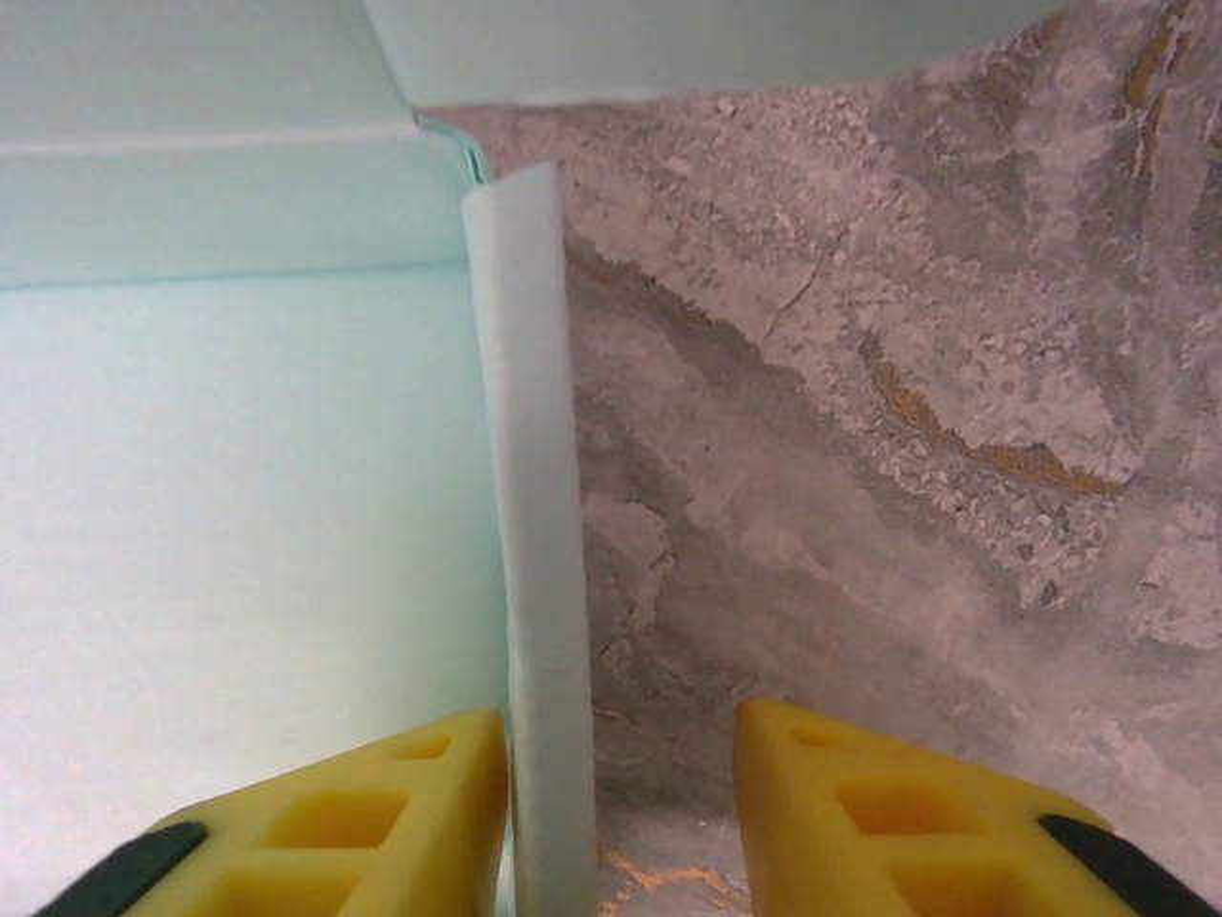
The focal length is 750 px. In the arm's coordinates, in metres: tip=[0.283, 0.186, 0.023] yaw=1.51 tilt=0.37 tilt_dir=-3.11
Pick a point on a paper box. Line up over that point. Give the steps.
Paper box: at (212, 537)
Going straight down, the gripper lands at: (623, 711)
Error right in the image: about -0.055 m
Error up in the image: about 0.026 m
Image right, in the arm's axes = (cos(yaw), sin(yaw)) = (cos(1.51), sin(1.51)) = (0.061, 0.998)
Image up, in the arm's axes = (-sin(yaw), cos(yaw)) = (-0.998, 0.061)
Move = error right * image right + error up * image up = -0.055 * (0.061, 0.998) + 0.026 * (-0.998, 0.061) = (-0.029, -0.053) m
Target = tip + move = (0.283, 0.186) + (-0.029, -0.053) = (0.254, 0.133) m
Length of the move = sqrt((-0.029)^2 + (-0.053)^2) = 0.060 m
Lined up to begin with (within 0.02 m)? 0.060 >= 0.02, so no
